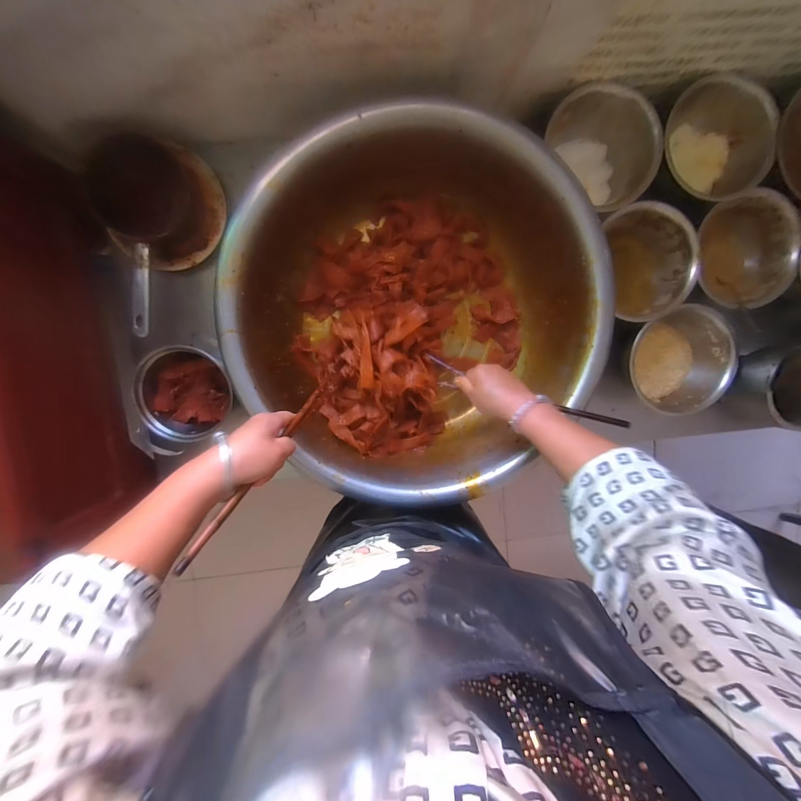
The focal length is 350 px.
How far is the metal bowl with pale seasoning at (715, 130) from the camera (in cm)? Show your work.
Edge pixels: (716, 74), (716, 202)
Real span ~ 22.4 cm
Span in pixels = 202 - 74 = 128 px
Distance from the camera = focal length * real span / span in pixels = 350 * 22.4 / 128 = 61.2 cm
